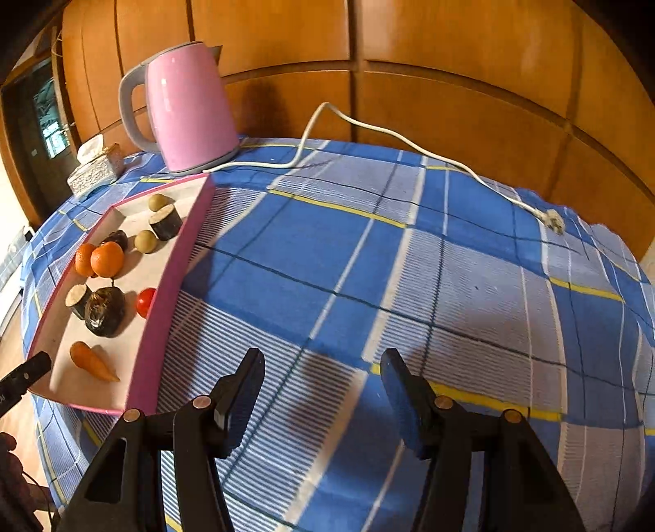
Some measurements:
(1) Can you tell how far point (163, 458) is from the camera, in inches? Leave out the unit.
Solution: 4.0
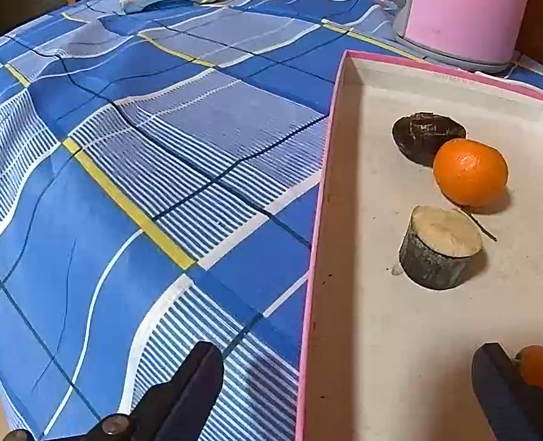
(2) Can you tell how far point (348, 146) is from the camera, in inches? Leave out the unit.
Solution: 8.9
